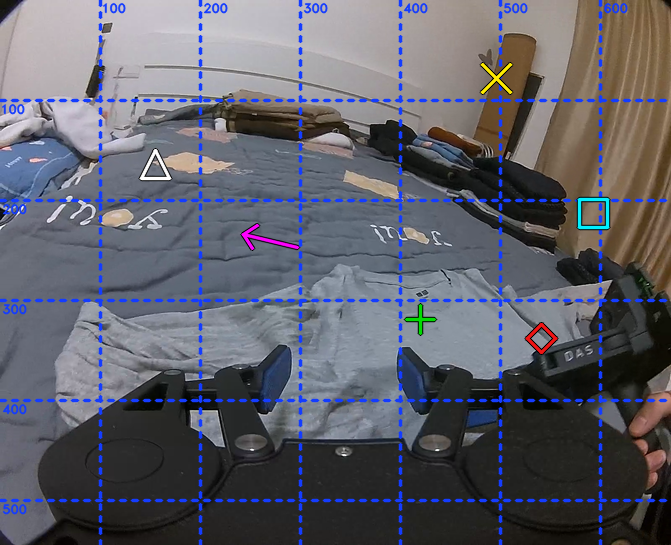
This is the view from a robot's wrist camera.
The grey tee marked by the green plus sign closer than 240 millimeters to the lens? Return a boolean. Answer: false
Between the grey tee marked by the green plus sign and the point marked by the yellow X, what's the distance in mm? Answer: ~2353 millimeters
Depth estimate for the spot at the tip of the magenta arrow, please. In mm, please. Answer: ~436 millimeters
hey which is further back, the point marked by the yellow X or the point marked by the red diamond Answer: the point marked by the yellow X
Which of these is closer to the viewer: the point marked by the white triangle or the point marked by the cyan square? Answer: the point marked by the white triangle
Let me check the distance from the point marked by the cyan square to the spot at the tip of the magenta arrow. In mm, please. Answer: ~1832 millimeters
